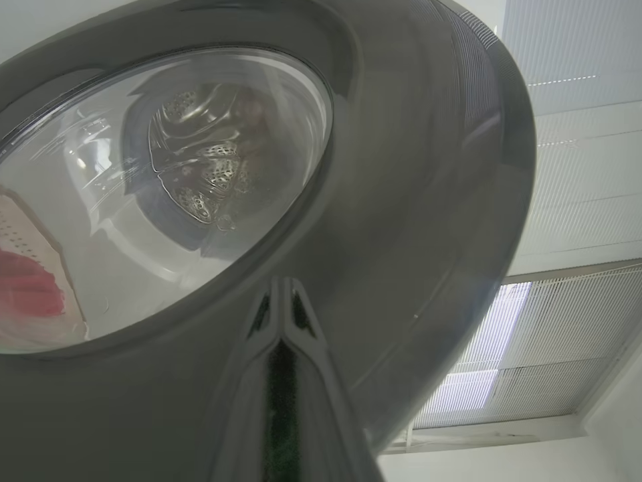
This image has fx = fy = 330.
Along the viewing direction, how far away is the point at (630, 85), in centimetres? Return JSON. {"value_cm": 131}
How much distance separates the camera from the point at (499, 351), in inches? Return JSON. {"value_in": 83}
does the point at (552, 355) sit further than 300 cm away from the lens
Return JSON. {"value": false}
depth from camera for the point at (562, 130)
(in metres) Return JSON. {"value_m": 1.40}
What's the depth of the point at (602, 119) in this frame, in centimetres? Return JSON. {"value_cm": 138}
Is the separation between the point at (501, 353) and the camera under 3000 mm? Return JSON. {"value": true}
